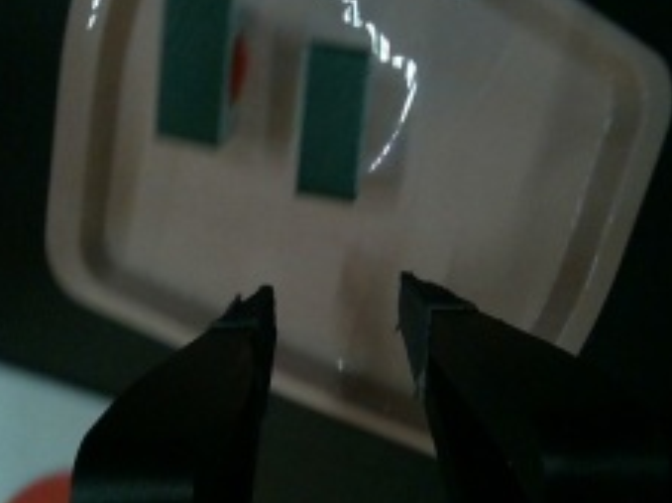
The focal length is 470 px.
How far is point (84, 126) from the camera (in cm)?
19.0
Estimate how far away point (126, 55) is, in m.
0.19
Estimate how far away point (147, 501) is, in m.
0.07
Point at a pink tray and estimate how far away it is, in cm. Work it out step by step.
Location: (542, 81)
Edge pixels: (65, 31), (622, 247)
Size in the image = √((622 − 65)² + (247 − 31)²) = 597 px
Physical size ≈ 24.7 cm
Distance = focal length × physical size / size in the image = 470 × 24.7 / 597 = 19.4 cm
